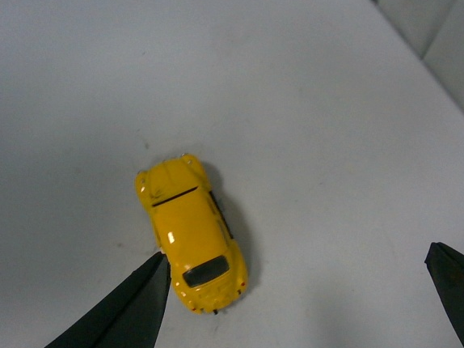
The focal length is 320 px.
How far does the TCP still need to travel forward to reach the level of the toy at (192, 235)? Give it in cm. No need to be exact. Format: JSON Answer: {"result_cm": 7}
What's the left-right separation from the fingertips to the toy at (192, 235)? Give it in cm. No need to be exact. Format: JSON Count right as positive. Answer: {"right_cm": -5}
